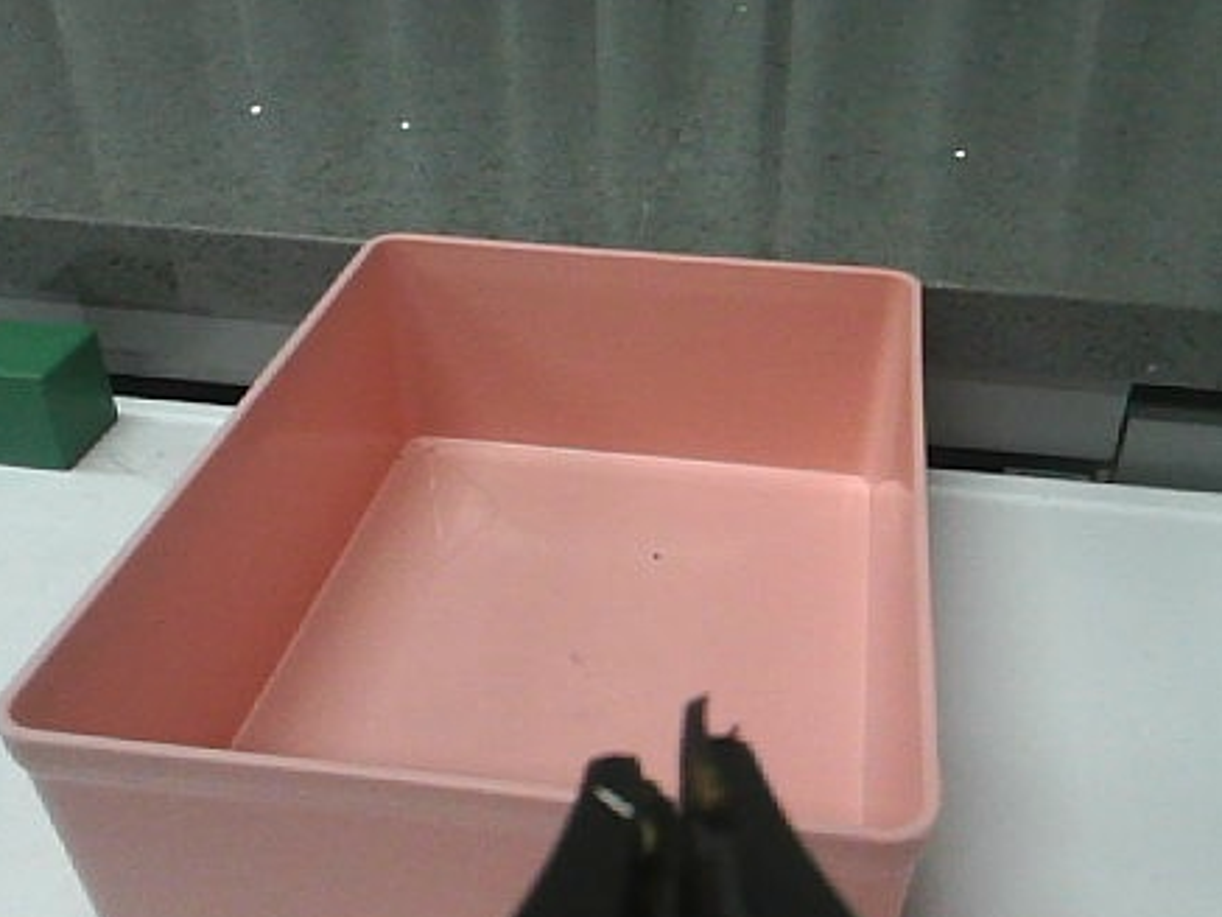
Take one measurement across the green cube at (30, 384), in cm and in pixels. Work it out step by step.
Real size ≈ 6.6 cm
Opposite edges: (30, 322), (30, 465)
Size in pixels = 465 - 322 = 143 px
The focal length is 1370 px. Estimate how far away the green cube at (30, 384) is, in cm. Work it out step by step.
Distance from the camera = focal length · real size / size in pixels = 1370 · 6.6 / 143 = 63.2 cm
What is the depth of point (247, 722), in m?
0.487
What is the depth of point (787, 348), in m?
0.596
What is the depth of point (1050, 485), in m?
0.629
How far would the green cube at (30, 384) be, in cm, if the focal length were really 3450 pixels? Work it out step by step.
Distance from the camera = focal length · real size / size in pixels = 3450 · 6.6 / 143 = 159.2 cm
